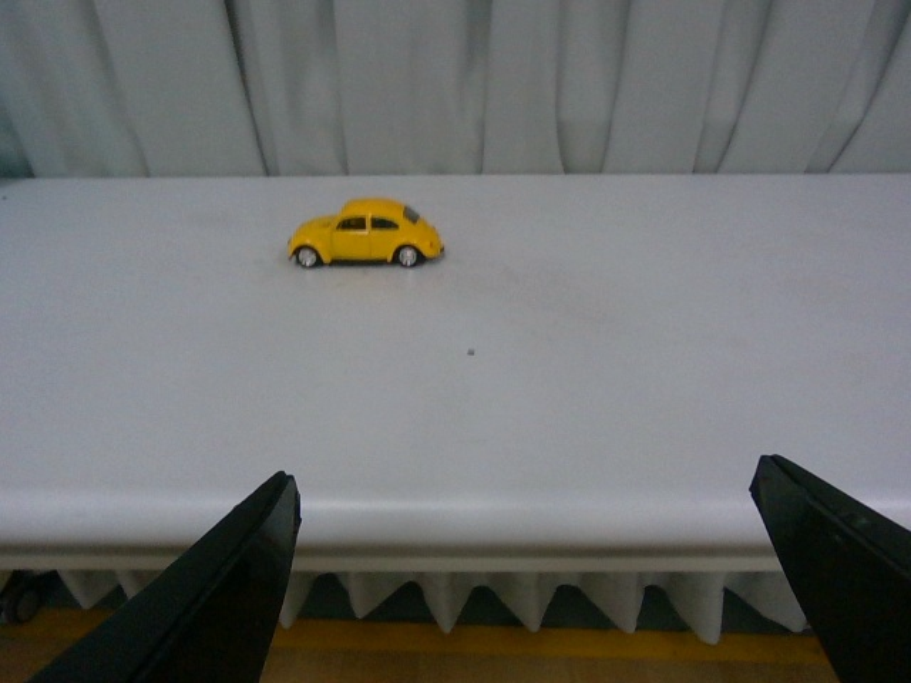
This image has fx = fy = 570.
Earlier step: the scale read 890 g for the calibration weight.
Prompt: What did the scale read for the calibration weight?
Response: 890 g

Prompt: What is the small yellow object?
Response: A toy car

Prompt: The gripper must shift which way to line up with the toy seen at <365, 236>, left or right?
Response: left

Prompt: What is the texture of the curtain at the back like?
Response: It hangs in vertical folds and pleats.

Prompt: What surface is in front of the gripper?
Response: A white tabletop

